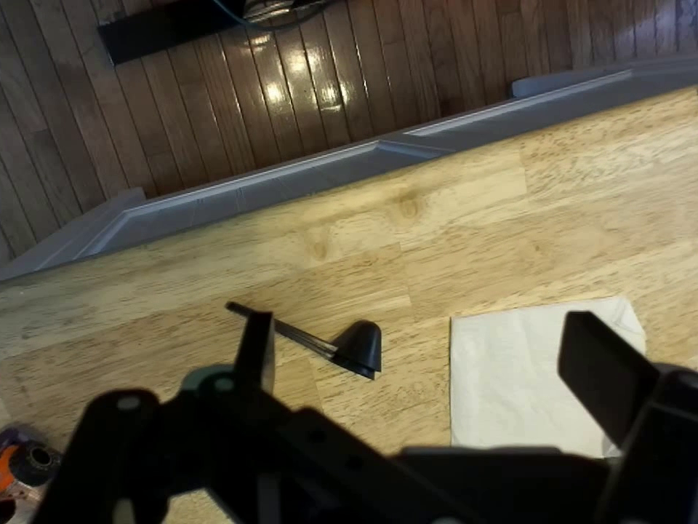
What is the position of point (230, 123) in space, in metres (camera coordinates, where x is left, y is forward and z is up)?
(0.268, 1.188, 0.311)

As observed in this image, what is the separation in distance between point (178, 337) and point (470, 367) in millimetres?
215

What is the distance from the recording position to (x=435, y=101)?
1275 mm

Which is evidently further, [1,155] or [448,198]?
[1,155]

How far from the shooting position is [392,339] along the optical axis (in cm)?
38.8

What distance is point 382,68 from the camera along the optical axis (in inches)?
48.29

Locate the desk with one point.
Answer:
(548, 240)

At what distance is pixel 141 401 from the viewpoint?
10.5 centimetres

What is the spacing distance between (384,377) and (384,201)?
0.130 m

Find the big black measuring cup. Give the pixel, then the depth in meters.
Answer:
(363, 345), 0.358 meters

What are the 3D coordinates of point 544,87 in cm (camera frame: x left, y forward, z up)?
(-40.3, 113.4, 36.1)

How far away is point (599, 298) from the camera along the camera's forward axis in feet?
1.363

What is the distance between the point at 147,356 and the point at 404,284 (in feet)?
0.596

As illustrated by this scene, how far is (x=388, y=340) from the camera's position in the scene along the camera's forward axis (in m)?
0.388

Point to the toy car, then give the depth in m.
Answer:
[6, 469], 0.311 m

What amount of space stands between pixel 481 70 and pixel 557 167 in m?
0.994

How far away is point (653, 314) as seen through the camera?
1.422 feet

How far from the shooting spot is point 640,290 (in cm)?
42.4

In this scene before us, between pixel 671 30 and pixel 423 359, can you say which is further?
pixel 671 30

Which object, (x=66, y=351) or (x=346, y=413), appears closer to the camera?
(x=66, y=351)
